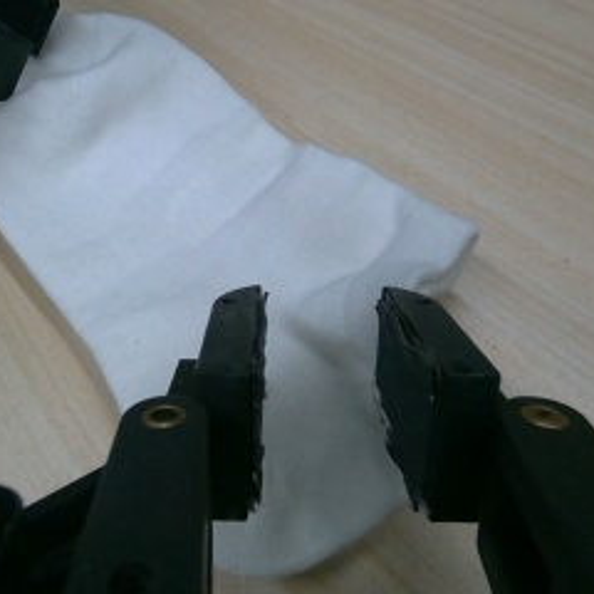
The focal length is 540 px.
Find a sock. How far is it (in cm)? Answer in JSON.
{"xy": [159, 204], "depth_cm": 15.2}
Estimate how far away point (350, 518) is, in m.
0.09
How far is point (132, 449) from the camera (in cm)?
6.2
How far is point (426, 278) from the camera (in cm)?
10.6
